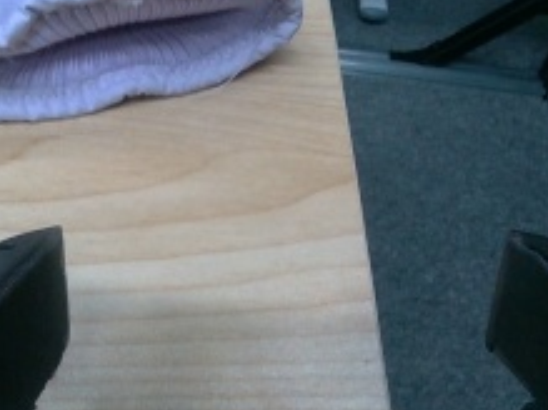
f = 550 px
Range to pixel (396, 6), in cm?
155.3

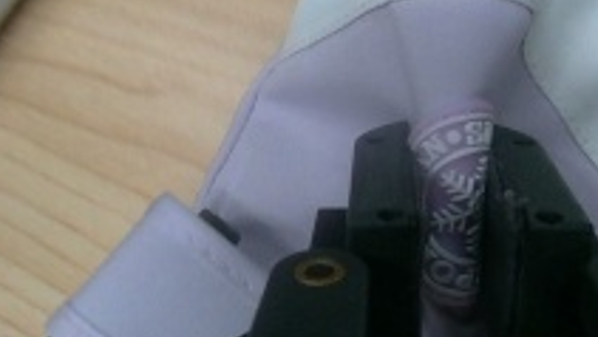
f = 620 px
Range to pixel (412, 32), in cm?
8.6

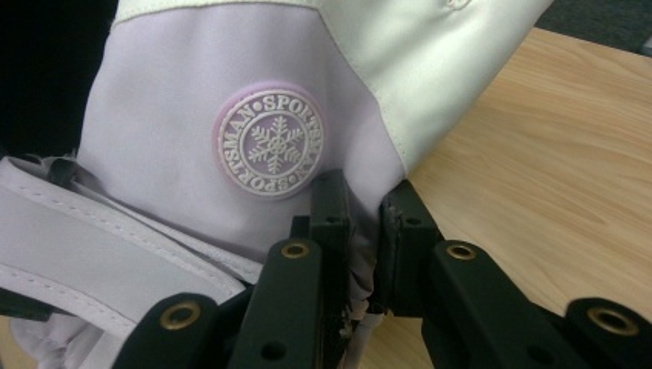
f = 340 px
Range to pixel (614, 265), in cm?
23.6

